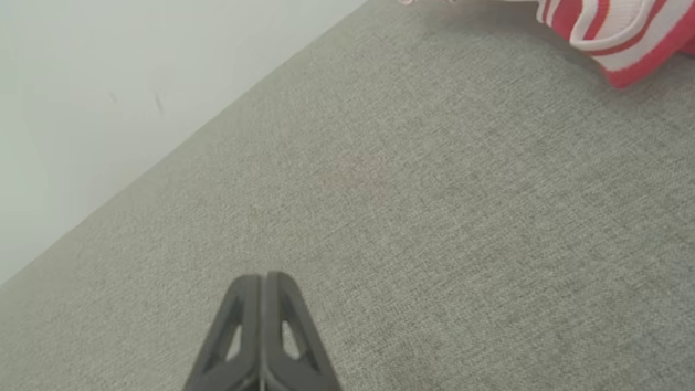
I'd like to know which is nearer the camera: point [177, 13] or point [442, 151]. point [442, 151]
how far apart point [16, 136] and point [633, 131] 608 millimeters
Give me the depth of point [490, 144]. 229 millimeters
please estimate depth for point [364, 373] 183 millimeters
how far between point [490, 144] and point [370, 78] 113 millimeters
